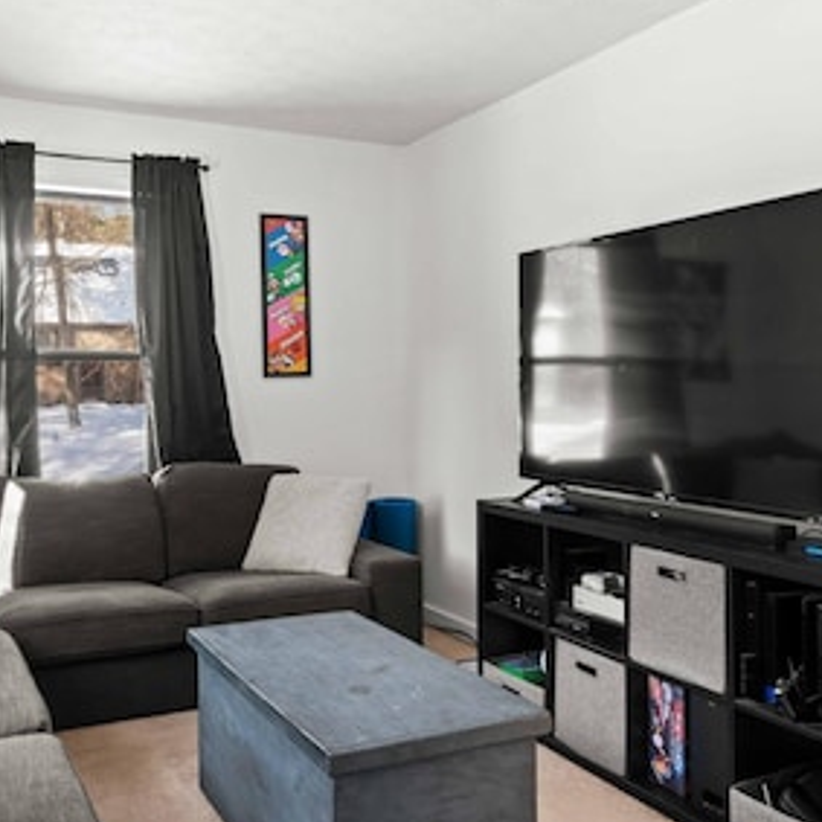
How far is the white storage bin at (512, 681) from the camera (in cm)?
329.1
